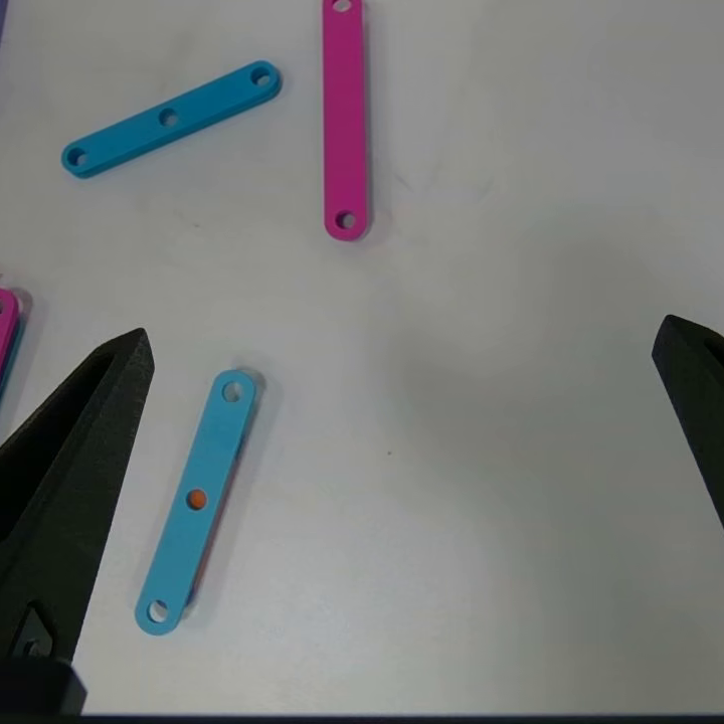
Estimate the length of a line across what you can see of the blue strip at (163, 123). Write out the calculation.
Actual size ≈ 11.8 cm
Endpoints: (65, 167), (279, 73)
Size in the image = √((279 − 65)² + (167 − 73)²) = 234 px
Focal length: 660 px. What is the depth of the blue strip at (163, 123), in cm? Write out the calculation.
Depth = focal length × actual size / size in the image = 660 × 11.8 / 234 = 33.3 cm
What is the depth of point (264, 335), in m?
0.31
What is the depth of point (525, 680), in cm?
27.3
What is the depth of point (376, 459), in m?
0.29
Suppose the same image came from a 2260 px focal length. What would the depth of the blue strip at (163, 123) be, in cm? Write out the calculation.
Depth = focal length × actual size / size in the image = 2260 × 11.8 / 234 = 114.0 cm
